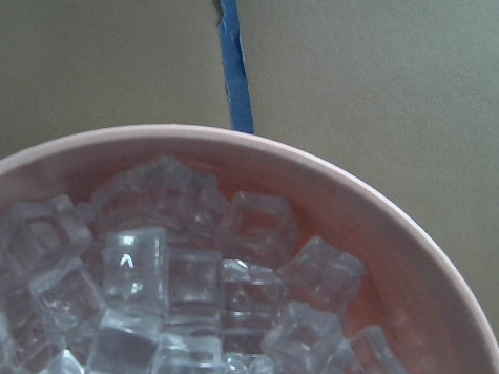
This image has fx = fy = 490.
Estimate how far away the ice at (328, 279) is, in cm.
18.4
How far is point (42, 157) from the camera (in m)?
0.128
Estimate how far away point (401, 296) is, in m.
0.164
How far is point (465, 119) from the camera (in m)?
0.228
